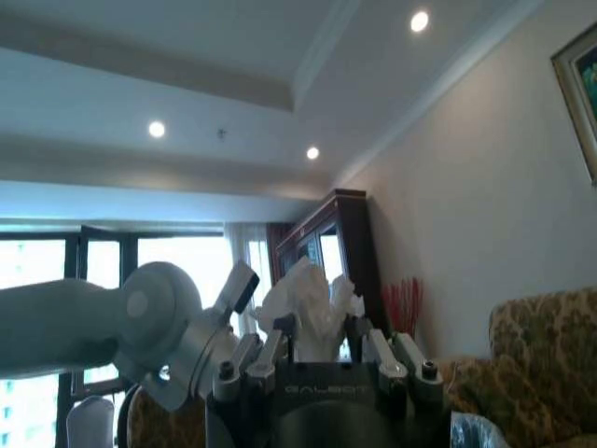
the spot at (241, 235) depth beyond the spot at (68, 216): 1.33 m.
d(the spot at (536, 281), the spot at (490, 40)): 1.31 m.
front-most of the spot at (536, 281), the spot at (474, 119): The spot at (536, 281).
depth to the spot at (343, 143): 3.31 m.
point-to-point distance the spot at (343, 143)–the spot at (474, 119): 1.32 m.
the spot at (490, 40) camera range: 2.19 m.
